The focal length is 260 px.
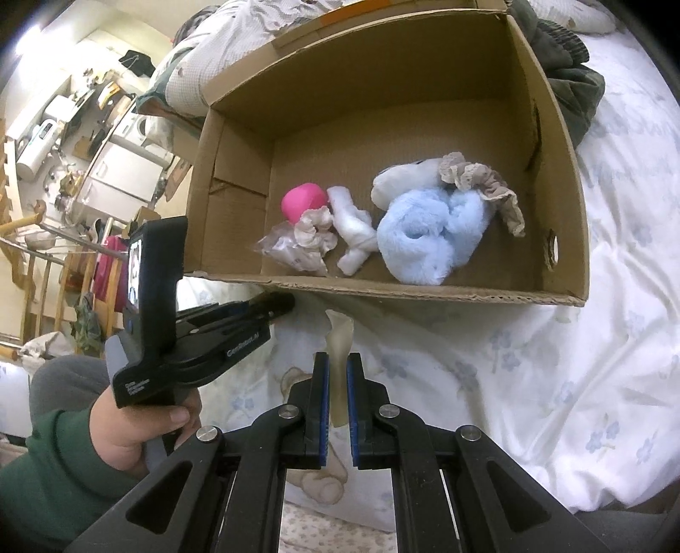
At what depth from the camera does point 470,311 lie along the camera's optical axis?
174mm

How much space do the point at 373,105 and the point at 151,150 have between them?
2939 millimetres

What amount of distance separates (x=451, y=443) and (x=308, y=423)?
0.046 m

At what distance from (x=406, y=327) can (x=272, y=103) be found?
0.249 m

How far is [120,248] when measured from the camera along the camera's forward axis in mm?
1416

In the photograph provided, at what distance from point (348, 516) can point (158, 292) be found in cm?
23.9

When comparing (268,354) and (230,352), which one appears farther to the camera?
(268,354)

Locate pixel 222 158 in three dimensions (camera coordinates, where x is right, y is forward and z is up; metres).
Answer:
(-0.120, 0.226, 0.142)

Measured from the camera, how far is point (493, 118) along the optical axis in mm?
159

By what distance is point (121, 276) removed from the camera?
1.192m

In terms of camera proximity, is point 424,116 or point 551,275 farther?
point 424,116

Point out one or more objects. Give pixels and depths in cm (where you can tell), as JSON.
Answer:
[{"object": "dark camouflage blanket", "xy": [569, 72]}, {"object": "pale beige soft strip", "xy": [340, 337], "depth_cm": 13.0}, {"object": "white flowered bedsheet", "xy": [615, 341]}]

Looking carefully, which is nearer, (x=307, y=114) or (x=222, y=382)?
(x=307, y=114)

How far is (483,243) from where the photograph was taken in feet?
0.569

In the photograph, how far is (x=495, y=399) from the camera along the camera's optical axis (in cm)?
14.9

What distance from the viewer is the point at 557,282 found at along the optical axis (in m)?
0.104

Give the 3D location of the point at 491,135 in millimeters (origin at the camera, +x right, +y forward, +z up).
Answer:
(131, 163, 136)

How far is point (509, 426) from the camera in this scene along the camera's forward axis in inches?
5.33
